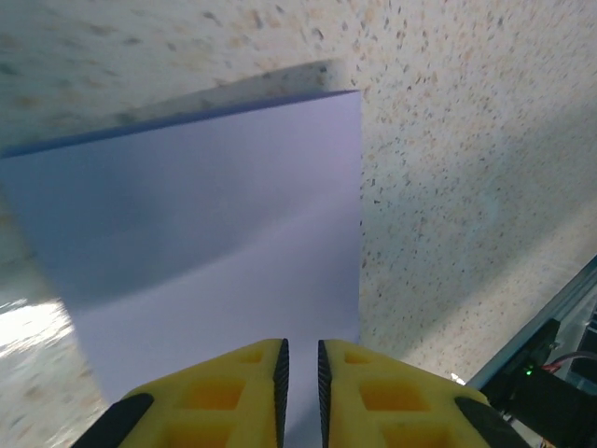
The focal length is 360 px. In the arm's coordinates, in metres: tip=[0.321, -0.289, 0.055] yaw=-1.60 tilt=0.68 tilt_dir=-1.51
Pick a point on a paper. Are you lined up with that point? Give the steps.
Paper: at (189, 242)
Where the gripper would land if lowered straight down: (230, 289)
Gap right in the picture ≈ -0.012 m
Gap up in the picture ≈ 0.022 m
Picture right, in the arm's axes = (cos(yaw), sin(yaw)) = (cos(-1.60), sin(-1.60)) = (-0.029, -1.000)
Picture up, in the arm's axes = (-sin(yaw), cos(yaw)) = (1.000, -0.029)
Move = gap right * picture right + gap up * picture up = -0.012 * (-0.029, -1.000) + 0.022 * (1.000, -0.029) = (0.022, 0.011) m
Goal = tip + move = (0.321, -0.289) + (0.022, 0.011) = (0.343, -0.278) m
Distance to move = sqrt(0.022^2 + 0.011^2) = 0.025 m
Lined up (within 0.02 m)? 0.025 >= 0.02, so no
